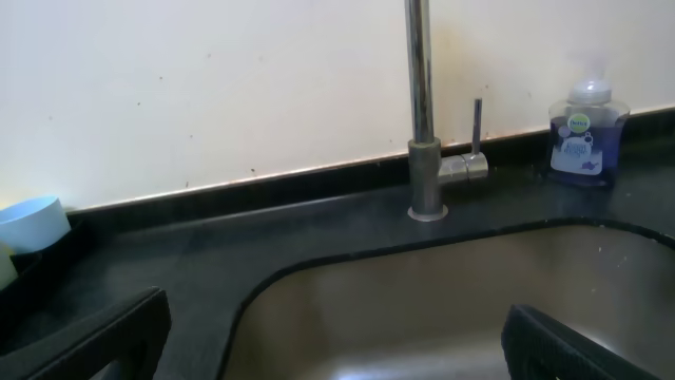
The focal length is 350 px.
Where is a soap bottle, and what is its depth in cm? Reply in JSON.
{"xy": [589, 116], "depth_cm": 43.5}
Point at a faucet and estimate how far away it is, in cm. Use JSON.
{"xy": [435, 172], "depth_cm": 40.9}
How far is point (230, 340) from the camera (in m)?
0.315
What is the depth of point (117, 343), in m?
0.076
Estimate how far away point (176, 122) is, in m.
0.465
